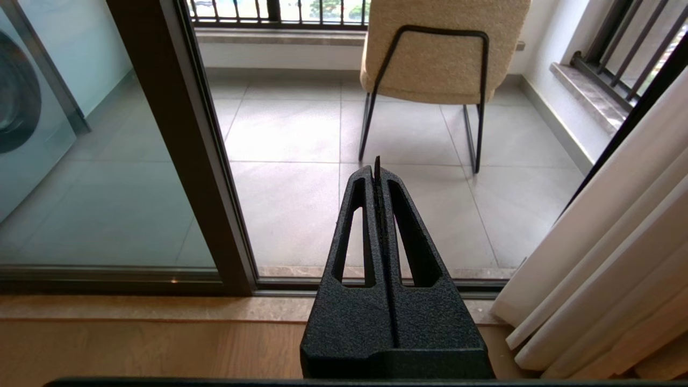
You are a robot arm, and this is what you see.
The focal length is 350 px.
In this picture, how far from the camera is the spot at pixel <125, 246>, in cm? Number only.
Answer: 101.2
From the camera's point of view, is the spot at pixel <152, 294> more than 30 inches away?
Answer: Yes.
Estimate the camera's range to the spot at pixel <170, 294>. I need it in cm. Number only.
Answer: 115.1
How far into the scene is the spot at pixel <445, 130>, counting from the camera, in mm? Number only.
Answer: 1988
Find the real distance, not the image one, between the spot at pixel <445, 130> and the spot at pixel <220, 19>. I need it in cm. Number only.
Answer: 157.8
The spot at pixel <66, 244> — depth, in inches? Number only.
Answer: 39.7
